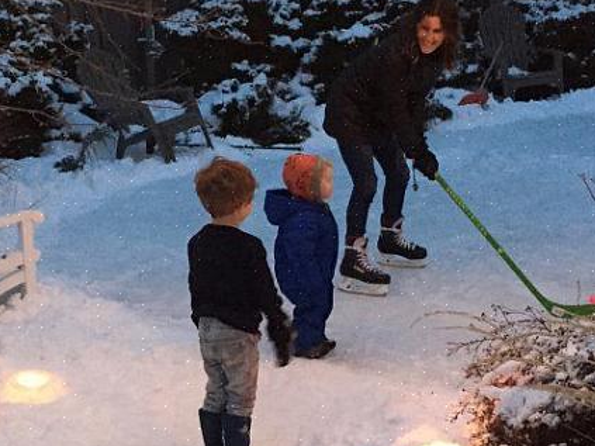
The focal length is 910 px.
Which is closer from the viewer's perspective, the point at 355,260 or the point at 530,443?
the point at 530,443

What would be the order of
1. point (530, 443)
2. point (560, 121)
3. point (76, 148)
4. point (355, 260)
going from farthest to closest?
1. point (560, 121)
2. point (76, 148)
3. point (355, 260)
4. point (530, 443)

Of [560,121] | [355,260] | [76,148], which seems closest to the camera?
[355,260]

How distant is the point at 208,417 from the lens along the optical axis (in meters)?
3.33

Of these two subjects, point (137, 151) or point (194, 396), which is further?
point (137, 151)

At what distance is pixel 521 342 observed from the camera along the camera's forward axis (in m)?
3.33

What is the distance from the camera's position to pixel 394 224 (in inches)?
233

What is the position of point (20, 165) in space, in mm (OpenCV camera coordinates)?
(-2665, -551, 8573)

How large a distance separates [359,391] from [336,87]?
7.25 ft

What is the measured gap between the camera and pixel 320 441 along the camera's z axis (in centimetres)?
356

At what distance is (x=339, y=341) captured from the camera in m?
4.73

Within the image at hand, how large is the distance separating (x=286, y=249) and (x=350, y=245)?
1.27m

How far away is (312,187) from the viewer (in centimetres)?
424

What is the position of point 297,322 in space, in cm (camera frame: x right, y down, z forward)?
(0, 47, 437)

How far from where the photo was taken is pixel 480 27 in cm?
1347

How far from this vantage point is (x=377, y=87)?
5.44 meters

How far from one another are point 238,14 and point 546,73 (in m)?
4.34

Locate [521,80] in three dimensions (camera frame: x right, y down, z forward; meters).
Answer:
(2.99, -1.92, 12.45)

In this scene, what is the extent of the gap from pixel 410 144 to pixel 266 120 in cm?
512

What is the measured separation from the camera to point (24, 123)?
9078 mm

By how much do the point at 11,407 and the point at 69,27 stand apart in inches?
274

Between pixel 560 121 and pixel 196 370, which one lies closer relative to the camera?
pixel 196 370

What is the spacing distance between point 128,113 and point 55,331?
175 inches
